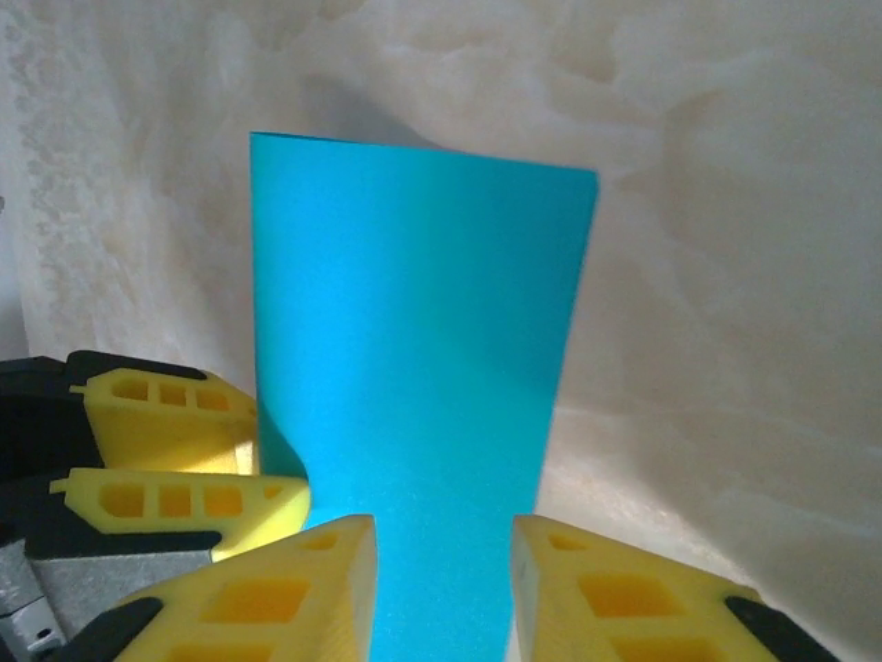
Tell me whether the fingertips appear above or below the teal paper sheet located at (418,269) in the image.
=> below
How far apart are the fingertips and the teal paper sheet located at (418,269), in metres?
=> 0.056 metres
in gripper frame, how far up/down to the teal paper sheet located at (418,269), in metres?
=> up by 0.034 metres
